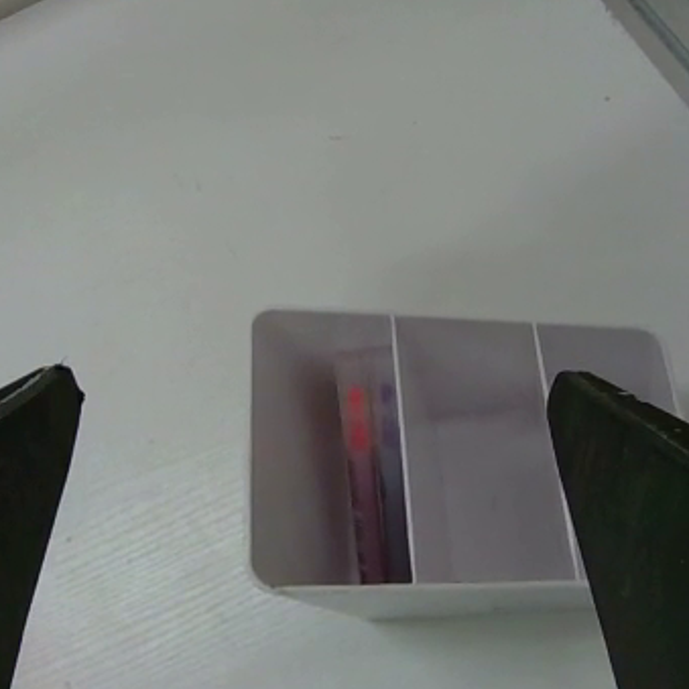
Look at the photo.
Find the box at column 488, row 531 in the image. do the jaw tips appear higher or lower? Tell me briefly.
The jaw tips are higher in the image.

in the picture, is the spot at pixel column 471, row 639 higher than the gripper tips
No.

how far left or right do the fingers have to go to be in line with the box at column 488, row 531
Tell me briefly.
Roughly 7.8 cm right for the box.

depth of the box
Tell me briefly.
34.9 cm, roughly.

